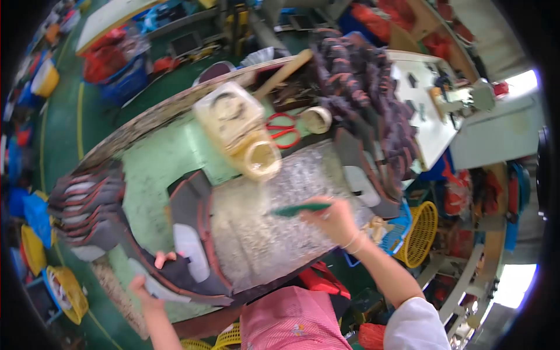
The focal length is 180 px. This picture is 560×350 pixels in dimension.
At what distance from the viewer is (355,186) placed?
443mm

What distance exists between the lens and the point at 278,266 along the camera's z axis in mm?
404

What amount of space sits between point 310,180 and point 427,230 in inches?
68.07

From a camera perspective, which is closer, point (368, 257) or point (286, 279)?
point (368, 257)

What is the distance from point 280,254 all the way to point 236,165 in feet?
0.777

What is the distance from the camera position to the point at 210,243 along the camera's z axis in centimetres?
35.6

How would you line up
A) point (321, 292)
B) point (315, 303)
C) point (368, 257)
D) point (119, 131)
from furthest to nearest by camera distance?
point (321, 292), point (315, 303), point (119, 131), point (368, 257)

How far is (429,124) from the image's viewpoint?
2.146ft

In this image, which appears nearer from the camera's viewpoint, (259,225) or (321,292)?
(259,225)

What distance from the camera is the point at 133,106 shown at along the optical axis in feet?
3.285

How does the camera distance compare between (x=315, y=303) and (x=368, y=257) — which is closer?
(x=368, y=257)

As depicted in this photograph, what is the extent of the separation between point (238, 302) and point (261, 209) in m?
0.269

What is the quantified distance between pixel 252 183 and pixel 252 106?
170 mm

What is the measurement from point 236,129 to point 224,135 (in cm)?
2.6

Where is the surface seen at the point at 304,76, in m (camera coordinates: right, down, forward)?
(0.091, -0.289, 0.483)

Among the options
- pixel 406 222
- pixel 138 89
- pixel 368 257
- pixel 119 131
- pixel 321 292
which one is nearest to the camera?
pixel 368 257

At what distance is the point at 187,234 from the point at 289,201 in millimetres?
245

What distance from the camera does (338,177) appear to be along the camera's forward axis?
460 millimetres

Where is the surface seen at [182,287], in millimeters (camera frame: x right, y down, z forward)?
(-161, 201, 244)

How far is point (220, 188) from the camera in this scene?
0.392 m

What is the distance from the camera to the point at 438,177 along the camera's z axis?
1.487m

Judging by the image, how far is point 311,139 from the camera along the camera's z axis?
474 millimetres

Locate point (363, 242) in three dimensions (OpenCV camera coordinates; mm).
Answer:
(164, 127, 288)
